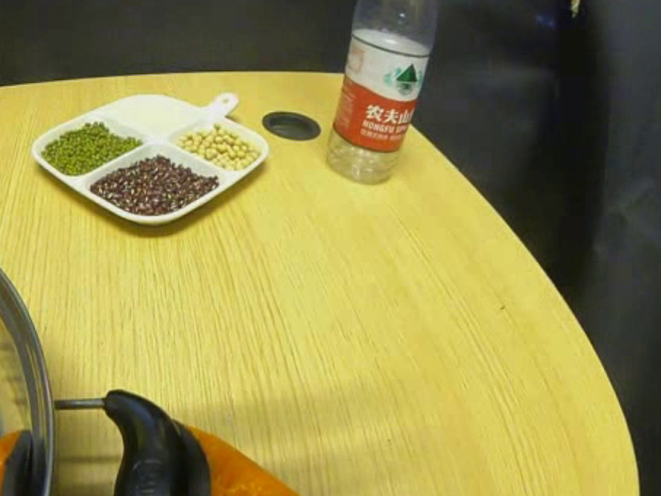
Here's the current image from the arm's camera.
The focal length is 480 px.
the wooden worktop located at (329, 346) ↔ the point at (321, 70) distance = 46.7 centimeters
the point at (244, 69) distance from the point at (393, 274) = 38.9 centimeters
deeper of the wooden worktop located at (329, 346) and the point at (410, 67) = the point at (410, 67)
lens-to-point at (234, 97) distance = 41.6 centimeters
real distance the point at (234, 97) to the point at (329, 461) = 35.5 centimeters
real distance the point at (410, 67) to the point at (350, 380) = 24.1 centimeters
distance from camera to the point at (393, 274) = 32.0 centimeters
